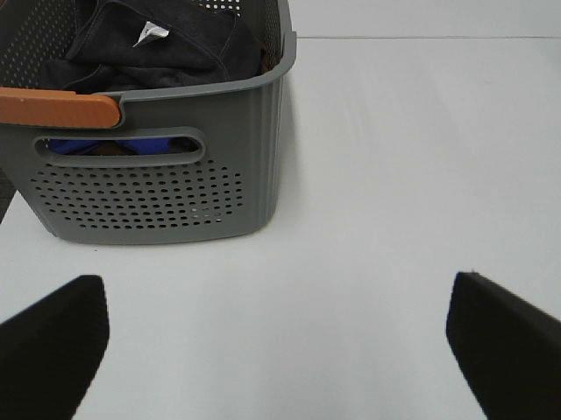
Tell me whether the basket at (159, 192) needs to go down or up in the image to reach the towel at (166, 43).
Up

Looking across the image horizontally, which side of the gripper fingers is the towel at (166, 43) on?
Left

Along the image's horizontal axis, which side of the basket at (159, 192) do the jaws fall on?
Right

